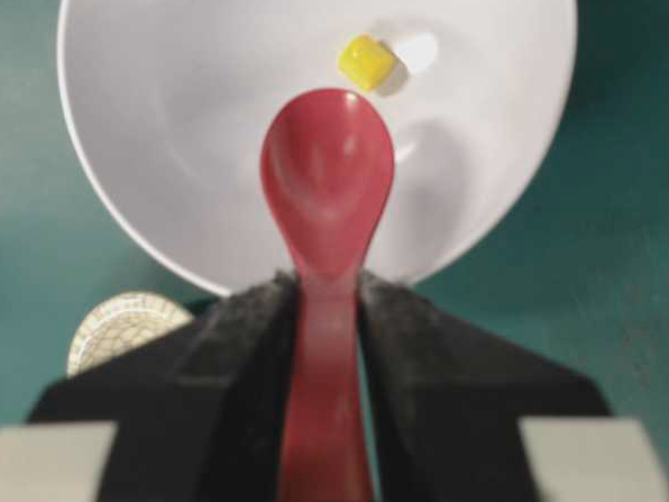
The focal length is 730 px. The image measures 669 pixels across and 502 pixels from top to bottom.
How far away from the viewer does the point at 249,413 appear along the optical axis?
0.100 m

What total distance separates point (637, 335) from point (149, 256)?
0.611ft

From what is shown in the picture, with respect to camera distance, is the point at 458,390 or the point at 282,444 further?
the point at 282,444

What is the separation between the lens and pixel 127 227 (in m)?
0.215

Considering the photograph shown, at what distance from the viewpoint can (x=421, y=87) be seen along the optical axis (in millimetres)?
247

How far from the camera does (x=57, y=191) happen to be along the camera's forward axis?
30.2 cm

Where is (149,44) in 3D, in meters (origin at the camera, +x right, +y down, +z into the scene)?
(-0.062, -0.070, 0.247)

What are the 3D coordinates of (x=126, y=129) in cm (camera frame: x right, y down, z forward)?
(-6.6, -3.9, 23.4)

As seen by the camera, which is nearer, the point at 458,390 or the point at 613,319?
the point at 458,390

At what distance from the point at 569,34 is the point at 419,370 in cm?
14.0

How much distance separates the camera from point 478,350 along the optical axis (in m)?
0.097

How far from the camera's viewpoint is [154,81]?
0.805 feet

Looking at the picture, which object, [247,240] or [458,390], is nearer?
[458,390]

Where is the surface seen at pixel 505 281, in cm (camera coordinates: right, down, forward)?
(6.2, 1.1, 26.4)

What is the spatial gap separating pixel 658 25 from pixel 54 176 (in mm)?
237

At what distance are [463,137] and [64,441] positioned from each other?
185 mm

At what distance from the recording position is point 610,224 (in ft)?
0.834

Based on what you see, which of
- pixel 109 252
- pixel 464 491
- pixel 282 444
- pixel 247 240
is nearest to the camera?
pixel 464 491

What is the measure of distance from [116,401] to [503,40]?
0.184m

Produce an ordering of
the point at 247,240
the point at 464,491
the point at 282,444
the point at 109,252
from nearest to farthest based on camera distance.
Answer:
the point at 464,491, the point at 282,444, the point at 247,240, the point at 109,252

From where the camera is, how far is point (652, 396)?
25.5cm

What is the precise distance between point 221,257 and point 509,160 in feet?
0.294

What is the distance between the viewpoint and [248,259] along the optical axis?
0.734ft
